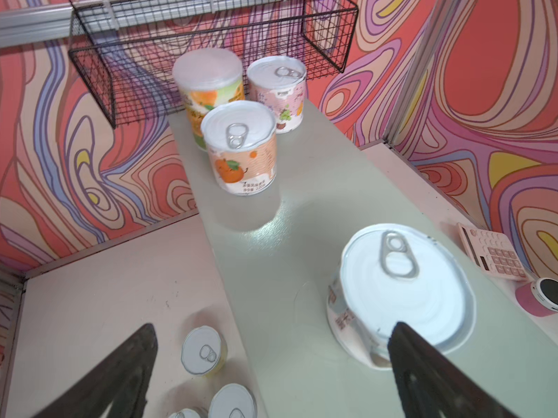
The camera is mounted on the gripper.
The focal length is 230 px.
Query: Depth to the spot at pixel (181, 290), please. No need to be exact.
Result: 55 cm
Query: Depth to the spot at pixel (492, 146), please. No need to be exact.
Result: 62 cm
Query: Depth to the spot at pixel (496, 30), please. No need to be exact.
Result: 53 cm
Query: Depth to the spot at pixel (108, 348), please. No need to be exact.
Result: 48 cm
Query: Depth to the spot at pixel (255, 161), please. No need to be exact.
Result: 23 cm
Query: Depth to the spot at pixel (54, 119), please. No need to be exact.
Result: 41 cm
